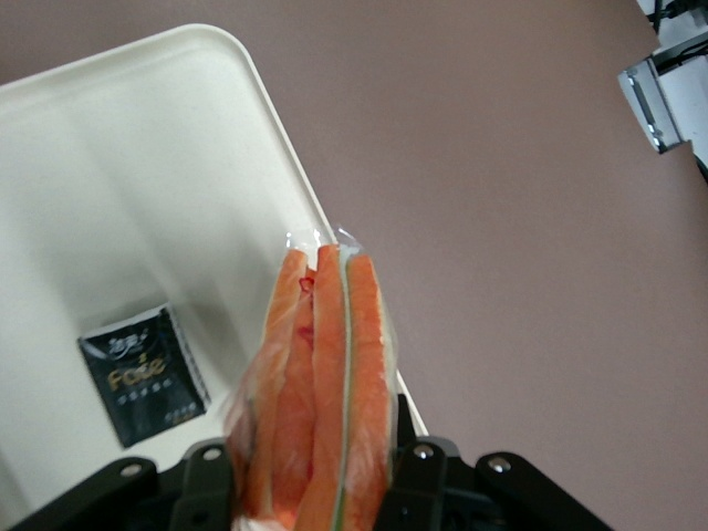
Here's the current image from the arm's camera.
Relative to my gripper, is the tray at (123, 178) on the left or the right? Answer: left
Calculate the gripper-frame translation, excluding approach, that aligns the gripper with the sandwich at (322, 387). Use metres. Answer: left: 0.000, up: 0.023
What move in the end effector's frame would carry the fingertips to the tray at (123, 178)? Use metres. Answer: left: 0.146, up: 0.094, forward: 0.136
